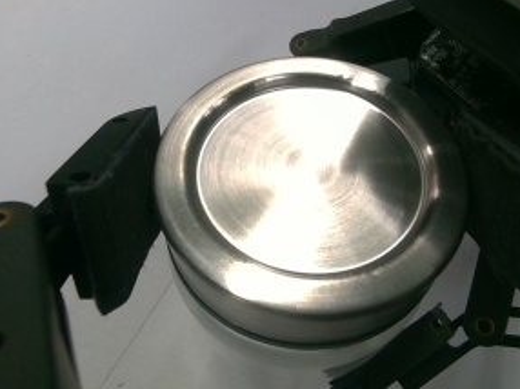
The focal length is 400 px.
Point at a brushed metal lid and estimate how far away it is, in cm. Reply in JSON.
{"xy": [310, 175], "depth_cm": 9.1}
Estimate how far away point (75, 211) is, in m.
0.073
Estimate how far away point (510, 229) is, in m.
0.082
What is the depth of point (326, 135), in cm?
9.7
